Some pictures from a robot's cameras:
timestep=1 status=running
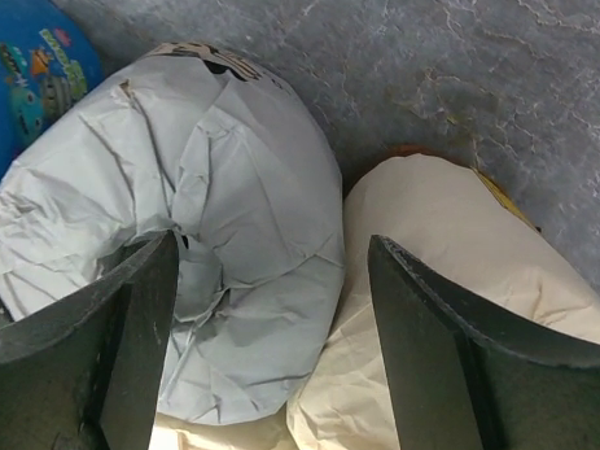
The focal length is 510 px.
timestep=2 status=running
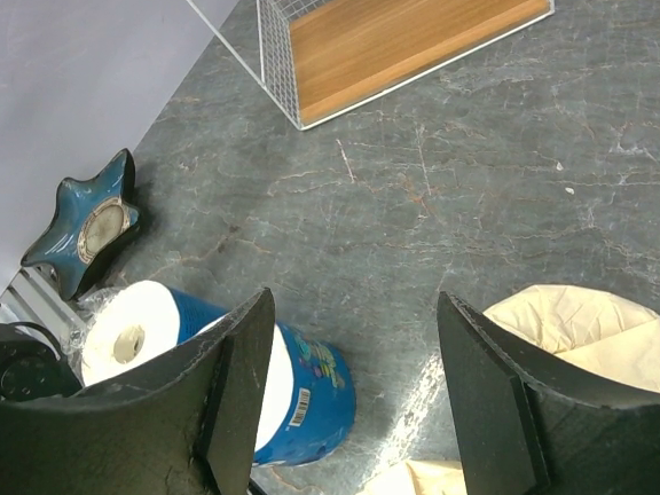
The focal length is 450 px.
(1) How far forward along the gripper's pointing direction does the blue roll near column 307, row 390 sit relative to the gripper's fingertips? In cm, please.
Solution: About 4.3 cm
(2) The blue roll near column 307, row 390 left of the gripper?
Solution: Yes
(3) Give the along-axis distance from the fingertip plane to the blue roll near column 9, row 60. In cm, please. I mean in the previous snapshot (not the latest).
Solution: About 5.6 cm
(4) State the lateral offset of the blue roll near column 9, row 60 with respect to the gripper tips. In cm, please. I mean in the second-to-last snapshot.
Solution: 8.6 cm left
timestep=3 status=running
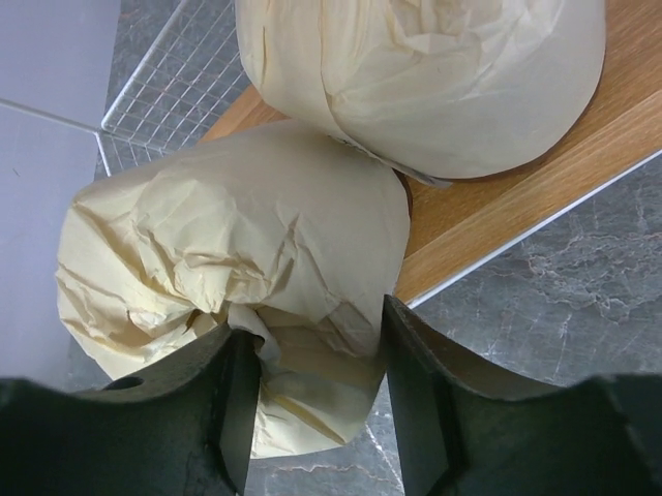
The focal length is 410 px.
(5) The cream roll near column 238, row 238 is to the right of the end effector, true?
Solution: No
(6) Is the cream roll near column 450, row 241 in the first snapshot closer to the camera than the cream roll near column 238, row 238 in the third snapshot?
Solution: No
